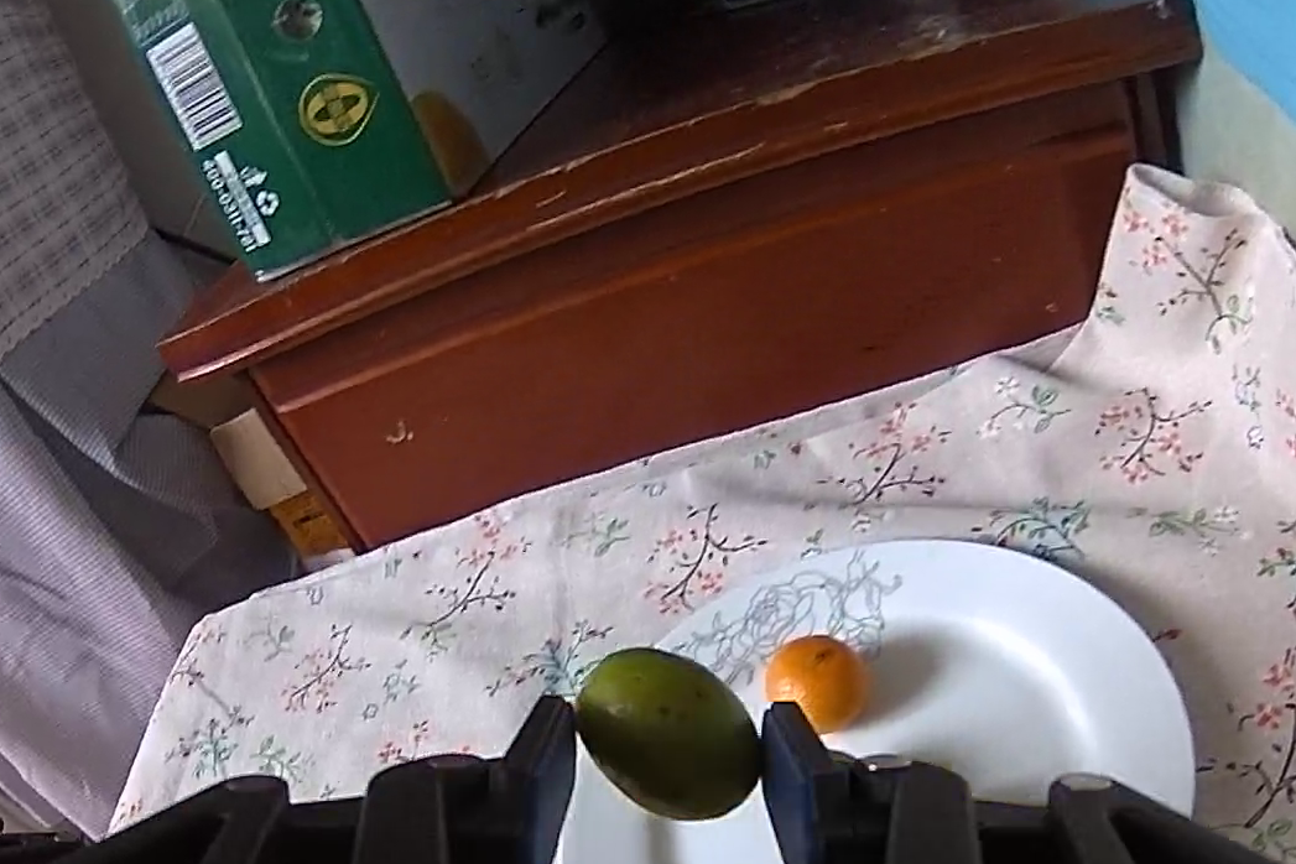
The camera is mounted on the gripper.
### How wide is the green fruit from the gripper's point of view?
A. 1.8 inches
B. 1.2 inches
B.

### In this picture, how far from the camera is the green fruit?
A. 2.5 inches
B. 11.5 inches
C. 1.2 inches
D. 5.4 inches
D.

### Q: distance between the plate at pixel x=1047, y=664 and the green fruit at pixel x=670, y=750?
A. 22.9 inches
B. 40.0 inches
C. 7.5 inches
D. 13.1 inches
C.

